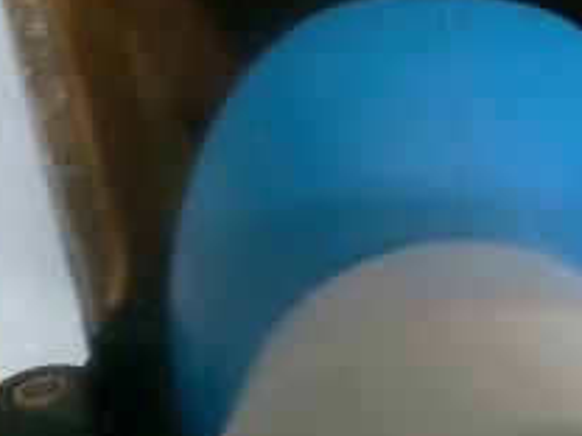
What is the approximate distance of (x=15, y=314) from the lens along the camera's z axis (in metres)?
0.277

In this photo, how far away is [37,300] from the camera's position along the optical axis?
10.74 inches

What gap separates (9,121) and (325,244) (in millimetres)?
221

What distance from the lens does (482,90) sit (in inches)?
2.86

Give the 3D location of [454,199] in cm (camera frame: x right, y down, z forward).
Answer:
(1.9, -0.2, 6.8)

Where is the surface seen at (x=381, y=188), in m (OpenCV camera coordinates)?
(0.010, -0.003, 0.069)

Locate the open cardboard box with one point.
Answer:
(48, 129)

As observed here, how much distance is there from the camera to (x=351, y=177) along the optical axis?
7.0cm

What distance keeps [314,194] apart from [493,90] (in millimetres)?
25

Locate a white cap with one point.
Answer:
[477,381]

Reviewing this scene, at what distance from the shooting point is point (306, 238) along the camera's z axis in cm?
7.1

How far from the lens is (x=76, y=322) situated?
273mm

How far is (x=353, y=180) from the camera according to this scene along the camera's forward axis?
2.77 inches

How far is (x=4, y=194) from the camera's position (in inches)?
10.31
